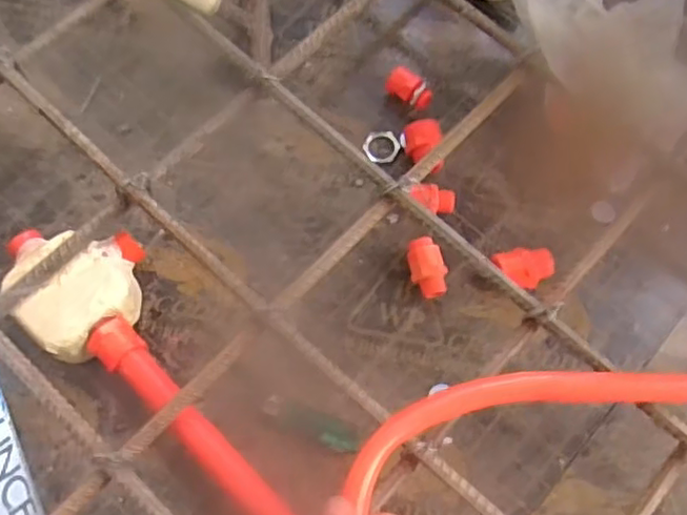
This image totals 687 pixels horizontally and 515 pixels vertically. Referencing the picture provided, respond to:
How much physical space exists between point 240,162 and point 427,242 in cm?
19.1

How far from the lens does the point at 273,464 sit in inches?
21.78

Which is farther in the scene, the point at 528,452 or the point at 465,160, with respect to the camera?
the point at 465,160

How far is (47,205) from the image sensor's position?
623 mm

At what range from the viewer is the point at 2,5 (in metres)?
0.69

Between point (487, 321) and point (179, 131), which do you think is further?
point (179, 131)

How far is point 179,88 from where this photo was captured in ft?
2.18

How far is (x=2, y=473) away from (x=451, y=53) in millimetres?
524

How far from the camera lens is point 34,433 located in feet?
1.84

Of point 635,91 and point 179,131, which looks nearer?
point 635,91

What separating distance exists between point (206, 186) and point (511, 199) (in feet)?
0.92

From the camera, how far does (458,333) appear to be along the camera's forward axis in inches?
22.78

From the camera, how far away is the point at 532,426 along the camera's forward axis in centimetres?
55.4

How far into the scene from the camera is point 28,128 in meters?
0.65

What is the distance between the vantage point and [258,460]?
55.5 centimetres

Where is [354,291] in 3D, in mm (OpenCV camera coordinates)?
(9, 29, 587)

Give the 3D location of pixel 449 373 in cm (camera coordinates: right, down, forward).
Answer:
(8.9, 9.7, 57.1)

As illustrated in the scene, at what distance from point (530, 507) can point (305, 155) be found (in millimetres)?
359

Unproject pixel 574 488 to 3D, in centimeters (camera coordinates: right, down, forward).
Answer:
(18.4, 18.4, 53.7)

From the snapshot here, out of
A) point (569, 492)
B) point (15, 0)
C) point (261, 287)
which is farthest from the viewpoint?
point (15, 0)

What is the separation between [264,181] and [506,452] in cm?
31.6

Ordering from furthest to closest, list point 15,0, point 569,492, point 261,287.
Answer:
point 15,0 > point 261,287 > point 569,492

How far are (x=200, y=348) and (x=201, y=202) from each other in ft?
0.44
